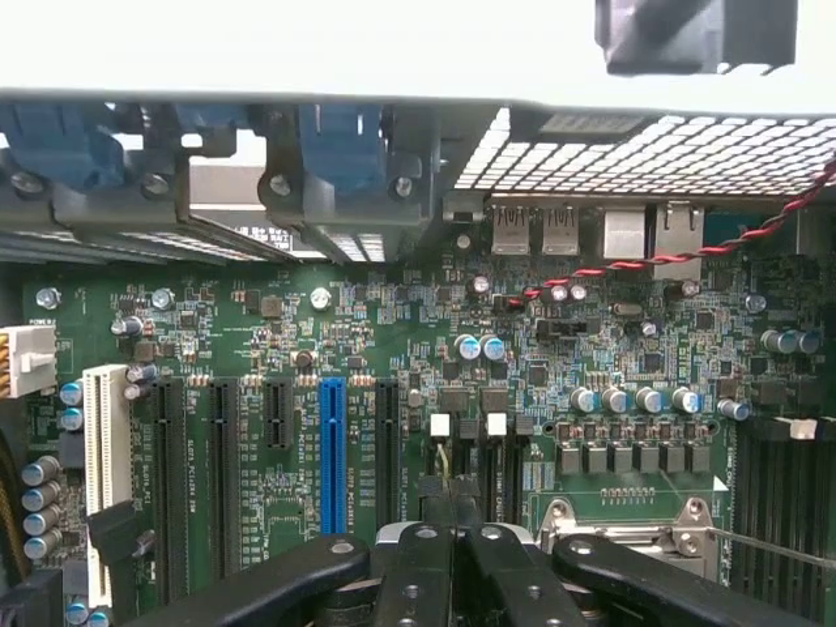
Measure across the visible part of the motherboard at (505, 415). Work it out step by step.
Real span ~ 31.2 cm
Endpoints: (31, 444), (824, 397)
Span in the image = sqrt((824 - 31)**2 + (444 - 397)**2) = 794 px
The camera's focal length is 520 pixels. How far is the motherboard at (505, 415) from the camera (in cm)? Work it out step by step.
Depth = focal length * real span / span in the image = 520 * 31.2 / 794 = 20.4 cm
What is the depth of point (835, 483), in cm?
21.0
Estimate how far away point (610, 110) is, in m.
0.049
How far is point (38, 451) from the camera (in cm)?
19.4
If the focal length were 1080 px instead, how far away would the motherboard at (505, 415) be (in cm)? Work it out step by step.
Depth = focal length * real span / span in the image = 1080 * 31.2 / 794 = 42.4 cm
